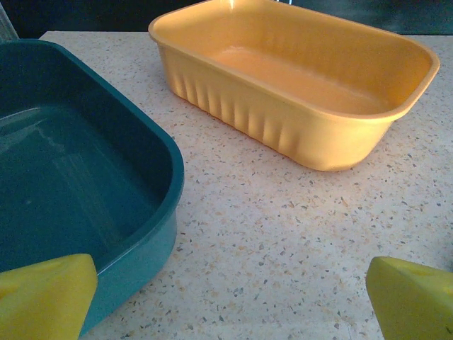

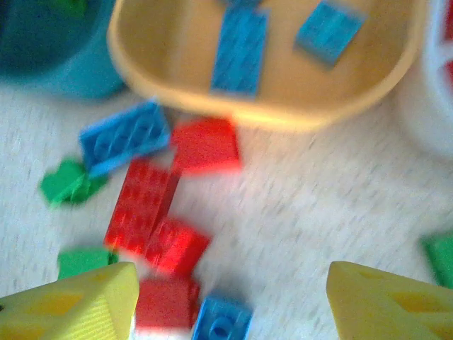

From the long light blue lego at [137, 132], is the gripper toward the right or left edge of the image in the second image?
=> right
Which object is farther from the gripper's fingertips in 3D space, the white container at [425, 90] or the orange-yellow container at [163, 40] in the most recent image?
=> orange-yellow container
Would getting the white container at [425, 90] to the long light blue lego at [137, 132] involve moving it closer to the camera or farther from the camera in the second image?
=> farther
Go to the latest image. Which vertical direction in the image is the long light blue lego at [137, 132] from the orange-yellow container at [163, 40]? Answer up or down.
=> down
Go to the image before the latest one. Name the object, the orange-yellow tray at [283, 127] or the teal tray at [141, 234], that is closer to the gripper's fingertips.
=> teal tray
